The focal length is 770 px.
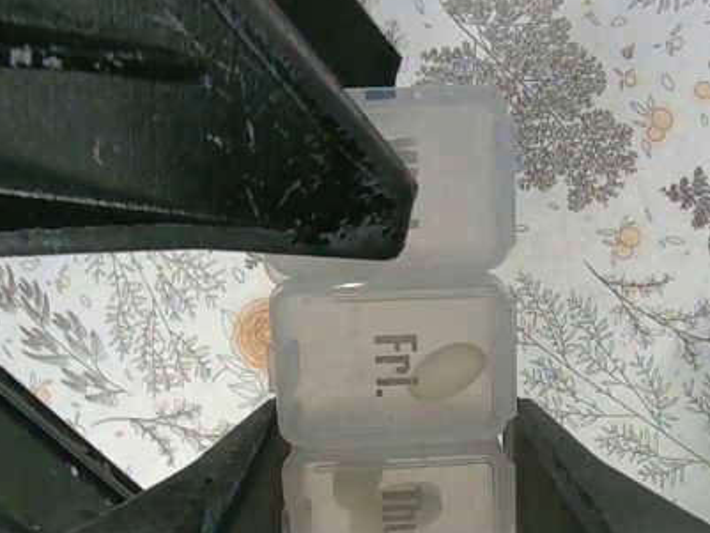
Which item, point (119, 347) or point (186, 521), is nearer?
point (186, 521)

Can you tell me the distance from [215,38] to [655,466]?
1.154 feet

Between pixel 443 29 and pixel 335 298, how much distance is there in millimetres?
309

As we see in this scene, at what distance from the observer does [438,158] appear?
119mm

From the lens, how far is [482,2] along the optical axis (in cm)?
39.5

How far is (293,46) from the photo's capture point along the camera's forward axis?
0.094 meters

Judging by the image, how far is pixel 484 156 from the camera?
0.118m

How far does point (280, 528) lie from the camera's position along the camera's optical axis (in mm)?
127

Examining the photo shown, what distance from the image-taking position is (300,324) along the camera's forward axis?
0.121 metres

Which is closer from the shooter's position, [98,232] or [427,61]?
[98,232]

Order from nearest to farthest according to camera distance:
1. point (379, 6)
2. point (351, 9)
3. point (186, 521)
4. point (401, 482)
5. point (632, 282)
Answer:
point (186, 521)
point (401, 482)
point (351, 9)
point (632, 282)
point (379, 6)

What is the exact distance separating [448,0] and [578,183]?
0.114 meters

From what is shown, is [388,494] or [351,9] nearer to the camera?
[388,494]

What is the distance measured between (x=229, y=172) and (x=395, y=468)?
54mm

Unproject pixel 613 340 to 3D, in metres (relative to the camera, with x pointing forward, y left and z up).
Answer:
(0.379, -0.131, -0.038)

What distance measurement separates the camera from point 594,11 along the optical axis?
0.384m

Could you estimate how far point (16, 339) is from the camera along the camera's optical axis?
44.3cm

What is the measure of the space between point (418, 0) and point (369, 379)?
0.321 m

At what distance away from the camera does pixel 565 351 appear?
0.383 meters

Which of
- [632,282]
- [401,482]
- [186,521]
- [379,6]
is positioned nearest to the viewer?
[186,521]

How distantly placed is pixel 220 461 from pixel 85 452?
0.361 m

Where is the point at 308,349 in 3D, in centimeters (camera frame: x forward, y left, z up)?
(12.1, 0.7, -1.3)

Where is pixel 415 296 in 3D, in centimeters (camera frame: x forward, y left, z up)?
(12.0, -1.0, -0.5)
